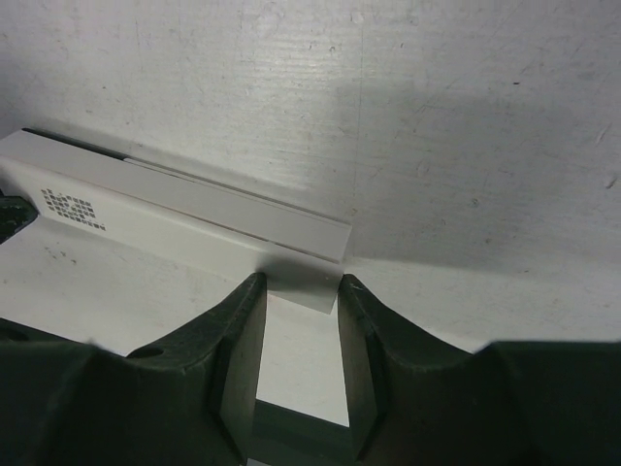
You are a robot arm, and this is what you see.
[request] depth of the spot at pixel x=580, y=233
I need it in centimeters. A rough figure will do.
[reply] 12 cm
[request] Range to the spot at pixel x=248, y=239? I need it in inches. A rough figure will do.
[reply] 5 in
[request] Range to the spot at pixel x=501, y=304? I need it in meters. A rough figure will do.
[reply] 0.15 m
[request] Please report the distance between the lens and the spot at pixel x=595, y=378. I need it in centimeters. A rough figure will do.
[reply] 3 cm
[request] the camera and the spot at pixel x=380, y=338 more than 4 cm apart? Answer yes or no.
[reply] yes
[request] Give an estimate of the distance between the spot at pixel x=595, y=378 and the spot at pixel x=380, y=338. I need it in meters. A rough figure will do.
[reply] 0.05 m
